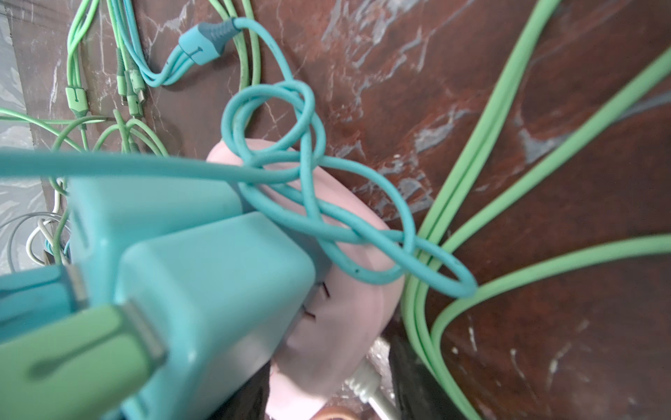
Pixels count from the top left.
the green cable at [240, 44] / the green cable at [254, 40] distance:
0.8 cm
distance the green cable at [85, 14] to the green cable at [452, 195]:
35.6 cm
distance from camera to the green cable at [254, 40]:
11.5 cm
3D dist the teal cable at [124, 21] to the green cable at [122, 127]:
7.6 cm
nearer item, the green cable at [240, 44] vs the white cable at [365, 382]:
the white cable
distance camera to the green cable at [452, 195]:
7.8 cm
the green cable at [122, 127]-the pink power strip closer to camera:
the pink power strip
